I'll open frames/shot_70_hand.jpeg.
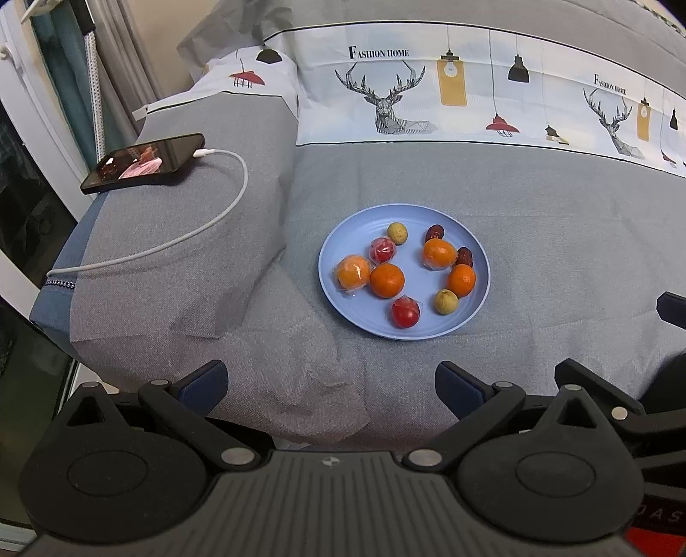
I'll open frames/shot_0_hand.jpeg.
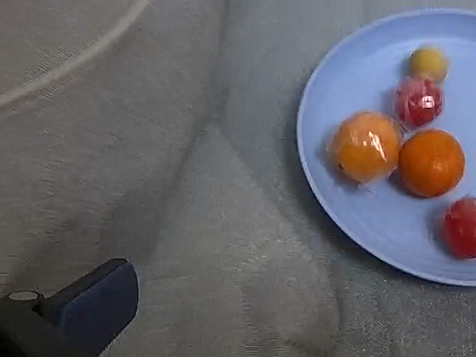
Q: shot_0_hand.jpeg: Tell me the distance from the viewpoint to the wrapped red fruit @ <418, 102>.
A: 32 cm
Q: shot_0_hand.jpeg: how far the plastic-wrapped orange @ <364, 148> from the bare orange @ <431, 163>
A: 4 cm
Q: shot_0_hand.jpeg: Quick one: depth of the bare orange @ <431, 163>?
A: 29 cm
